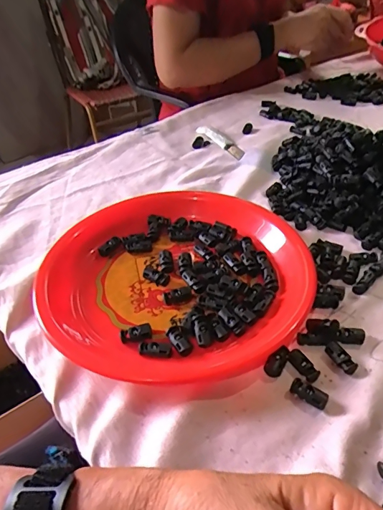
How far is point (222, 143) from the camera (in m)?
0.636
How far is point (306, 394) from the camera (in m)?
0.300
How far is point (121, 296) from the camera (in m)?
0.377
